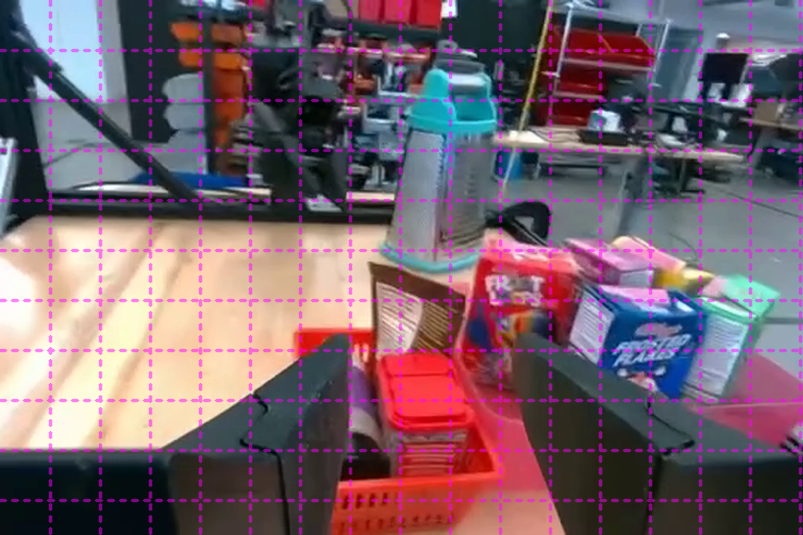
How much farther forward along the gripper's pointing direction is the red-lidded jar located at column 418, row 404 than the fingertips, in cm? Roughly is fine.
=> 12
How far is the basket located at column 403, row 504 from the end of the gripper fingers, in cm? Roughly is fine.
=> 19
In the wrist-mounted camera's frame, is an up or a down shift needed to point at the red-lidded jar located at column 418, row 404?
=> down
